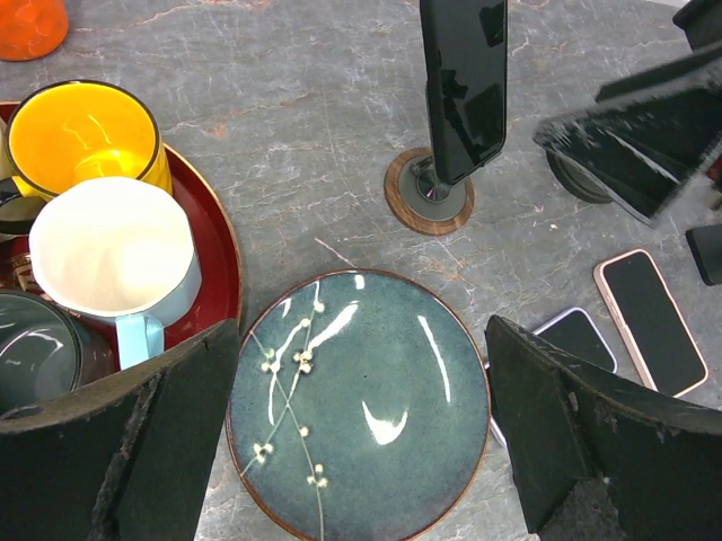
Q1. I'd like to know the distance between the blue-green plate seen at <361, 395> and the stand seen at <426, 194>. (Unit: cm)
A1. About 19.6 cm

Q2. What's the depth to the phone seen at <463, 85> in cm?
A2. About 31.5 cm

Q3. How far is the phone seen at <463, 85> located from pixel <375, 126> in cm?
A3. About 14.5 cm

